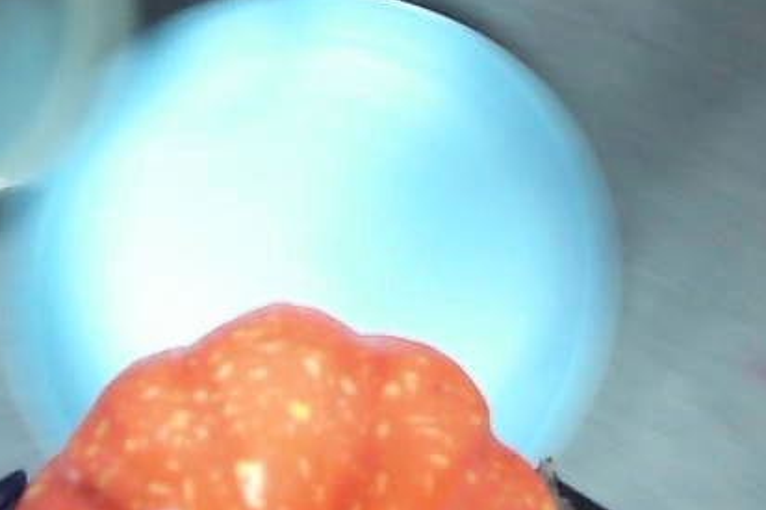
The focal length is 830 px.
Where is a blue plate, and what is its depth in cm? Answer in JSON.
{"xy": [338, 151], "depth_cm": 30.2}
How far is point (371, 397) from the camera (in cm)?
11.3
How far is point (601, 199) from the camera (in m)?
0.282
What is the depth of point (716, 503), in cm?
32.7
